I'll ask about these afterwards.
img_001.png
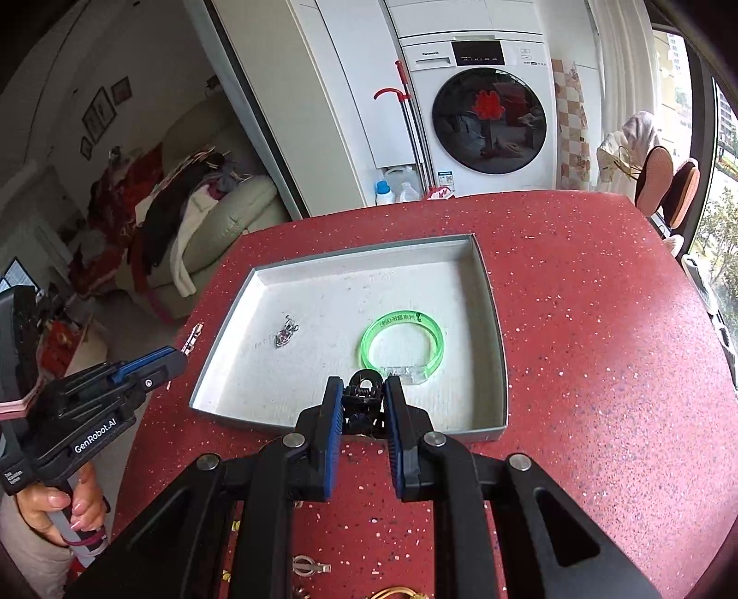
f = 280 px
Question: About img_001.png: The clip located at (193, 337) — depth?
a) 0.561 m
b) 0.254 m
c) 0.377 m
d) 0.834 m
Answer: c)

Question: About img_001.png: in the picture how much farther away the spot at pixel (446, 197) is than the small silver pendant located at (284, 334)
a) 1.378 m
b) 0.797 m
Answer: b)

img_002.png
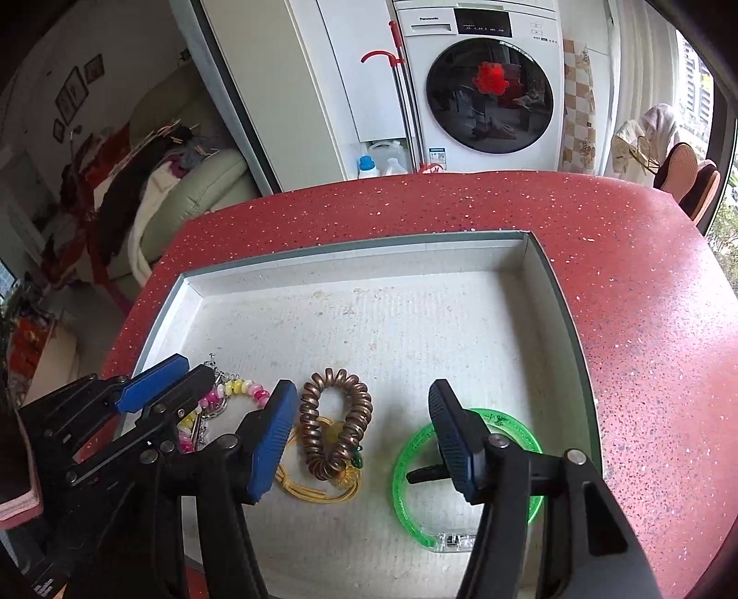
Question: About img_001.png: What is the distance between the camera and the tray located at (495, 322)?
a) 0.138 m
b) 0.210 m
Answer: b)

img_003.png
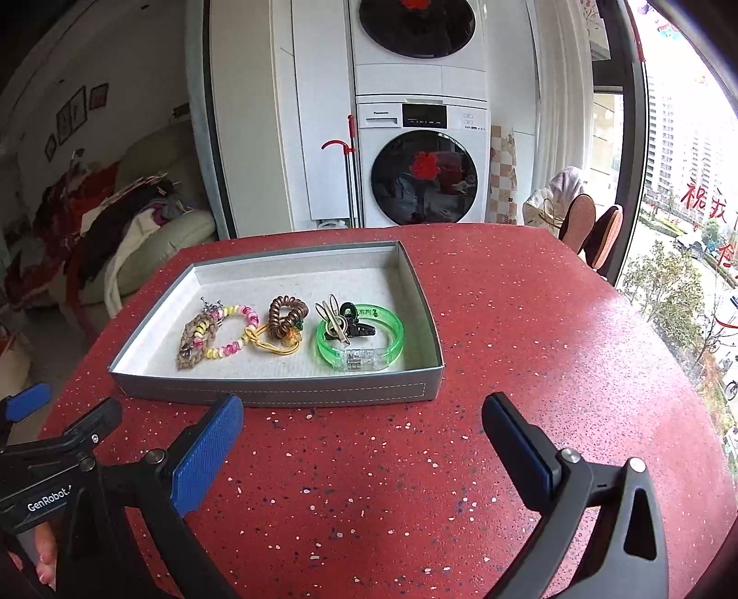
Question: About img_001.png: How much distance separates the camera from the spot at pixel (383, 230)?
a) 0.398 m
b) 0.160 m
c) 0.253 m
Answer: a)

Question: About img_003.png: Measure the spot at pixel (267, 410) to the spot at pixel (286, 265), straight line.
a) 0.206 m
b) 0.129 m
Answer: a)

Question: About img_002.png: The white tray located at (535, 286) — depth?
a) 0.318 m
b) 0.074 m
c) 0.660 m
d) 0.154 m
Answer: d)

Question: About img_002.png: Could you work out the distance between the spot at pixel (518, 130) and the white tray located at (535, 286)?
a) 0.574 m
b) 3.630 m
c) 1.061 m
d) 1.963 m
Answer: c)

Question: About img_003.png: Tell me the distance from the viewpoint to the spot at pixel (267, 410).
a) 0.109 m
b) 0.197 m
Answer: b)

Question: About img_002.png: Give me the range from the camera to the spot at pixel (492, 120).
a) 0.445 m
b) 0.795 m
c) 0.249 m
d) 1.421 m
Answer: b)

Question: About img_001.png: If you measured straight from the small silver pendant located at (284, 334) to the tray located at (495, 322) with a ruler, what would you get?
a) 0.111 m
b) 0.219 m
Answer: b)

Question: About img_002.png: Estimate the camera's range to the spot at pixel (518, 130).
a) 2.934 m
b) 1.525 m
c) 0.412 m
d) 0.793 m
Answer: d)

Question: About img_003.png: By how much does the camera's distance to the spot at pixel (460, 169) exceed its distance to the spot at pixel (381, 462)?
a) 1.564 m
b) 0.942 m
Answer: b)

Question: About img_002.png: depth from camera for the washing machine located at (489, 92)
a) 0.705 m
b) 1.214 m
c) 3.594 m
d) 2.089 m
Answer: a)

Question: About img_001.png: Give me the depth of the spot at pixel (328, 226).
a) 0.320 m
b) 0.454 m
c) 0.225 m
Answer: b)

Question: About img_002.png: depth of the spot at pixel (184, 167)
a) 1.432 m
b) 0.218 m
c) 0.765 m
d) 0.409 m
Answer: c)

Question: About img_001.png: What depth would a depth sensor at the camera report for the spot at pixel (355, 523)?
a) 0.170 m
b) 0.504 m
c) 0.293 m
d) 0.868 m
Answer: a)

